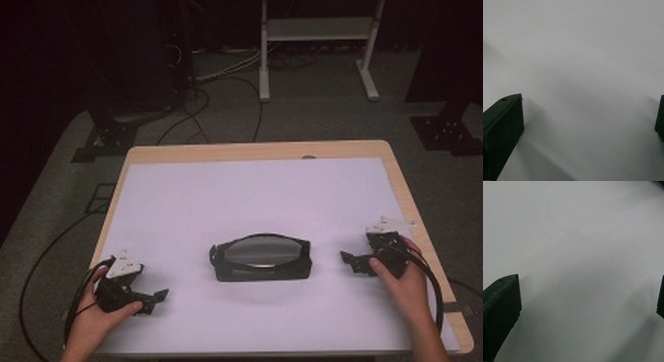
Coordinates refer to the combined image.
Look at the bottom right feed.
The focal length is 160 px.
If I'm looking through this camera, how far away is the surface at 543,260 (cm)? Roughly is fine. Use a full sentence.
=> The surface at 543,260 lies at roughly 12 cm from the camera.
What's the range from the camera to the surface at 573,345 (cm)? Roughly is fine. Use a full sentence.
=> The surface at 573,345 has a depth from the camera of 10 cm.
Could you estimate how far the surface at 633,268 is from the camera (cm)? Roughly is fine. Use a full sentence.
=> The surface at 633,268 lies at roughly 12 cm from the camera.
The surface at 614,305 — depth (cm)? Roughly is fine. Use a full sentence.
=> From the viewpoint of this photo, the surface at 614,305 is 11 cm away.
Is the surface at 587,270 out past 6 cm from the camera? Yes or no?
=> Yes.
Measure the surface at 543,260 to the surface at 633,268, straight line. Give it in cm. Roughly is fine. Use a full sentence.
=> The 3D distance between the surface at 543,260 and the surface at 633,268 comes to 7 cm.
